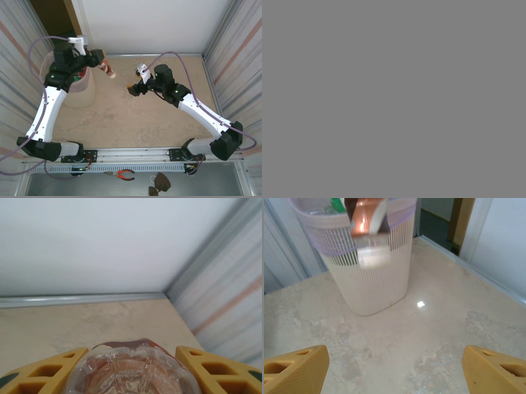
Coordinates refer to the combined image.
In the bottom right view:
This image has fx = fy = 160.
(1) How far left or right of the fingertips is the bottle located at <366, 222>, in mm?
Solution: left 25 millimetres
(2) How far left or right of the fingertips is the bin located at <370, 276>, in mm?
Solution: left 58 millimetres
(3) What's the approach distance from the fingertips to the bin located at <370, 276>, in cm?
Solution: 28.1 centimetres
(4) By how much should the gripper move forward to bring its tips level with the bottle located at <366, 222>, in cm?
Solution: 7.8 centimetres
